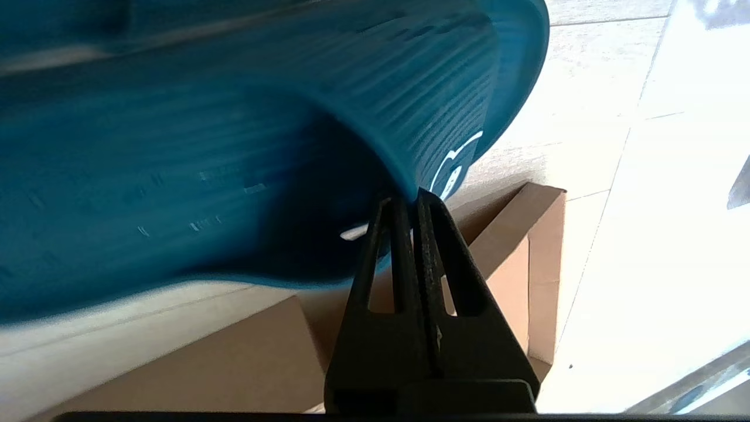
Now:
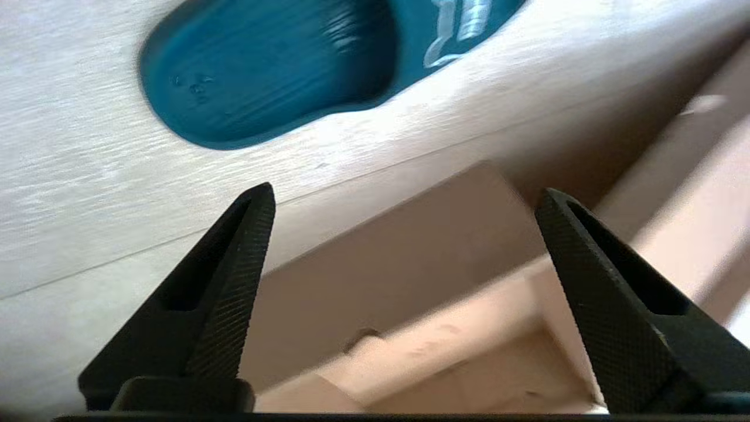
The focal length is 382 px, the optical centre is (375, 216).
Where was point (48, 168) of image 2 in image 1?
out of view
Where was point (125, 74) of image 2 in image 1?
out of view
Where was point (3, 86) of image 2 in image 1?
out of view
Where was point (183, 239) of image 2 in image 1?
out of view
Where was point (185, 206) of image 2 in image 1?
out of view
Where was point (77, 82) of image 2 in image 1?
out of view
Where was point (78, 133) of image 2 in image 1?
out of view
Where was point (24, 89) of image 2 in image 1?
out of view
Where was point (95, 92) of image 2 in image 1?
out of view
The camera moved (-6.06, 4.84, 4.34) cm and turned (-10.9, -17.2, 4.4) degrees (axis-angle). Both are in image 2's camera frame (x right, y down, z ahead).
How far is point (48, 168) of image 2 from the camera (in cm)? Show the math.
In image 1: out of view, so can't triangulate
Depth ≈ 28.7 cm
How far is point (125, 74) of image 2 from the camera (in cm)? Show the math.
In image 1: out of view, so can't triangulate
Depth ≈ 26.1 cm
